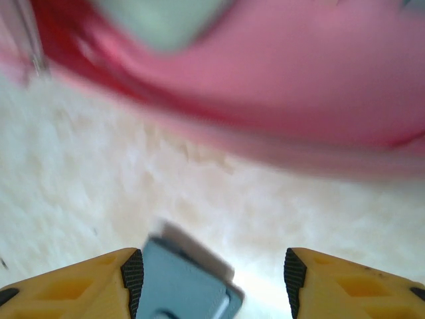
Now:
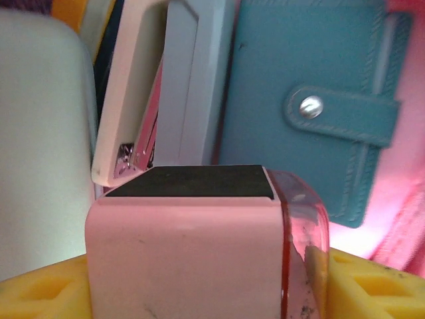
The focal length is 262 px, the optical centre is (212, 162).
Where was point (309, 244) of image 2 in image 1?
moved
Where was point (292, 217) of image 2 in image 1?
moved
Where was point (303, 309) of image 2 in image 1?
moved
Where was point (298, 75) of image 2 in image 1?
out of view
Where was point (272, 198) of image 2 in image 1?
moved
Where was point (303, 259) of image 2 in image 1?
moved
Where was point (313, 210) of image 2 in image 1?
moved
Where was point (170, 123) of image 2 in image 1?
out of view
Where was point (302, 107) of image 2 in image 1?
out of view
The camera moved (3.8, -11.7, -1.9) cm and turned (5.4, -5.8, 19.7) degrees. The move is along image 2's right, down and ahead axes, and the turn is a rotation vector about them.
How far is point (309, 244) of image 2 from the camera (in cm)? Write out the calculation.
Match in image 1: it moved, so can't triangulate
Depth by eye ≈ 6.0 cm
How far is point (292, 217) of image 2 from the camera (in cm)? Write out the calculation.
Match in image 1: it moved, so can't triangulate
Depth by eye ≈ 5.9 cm
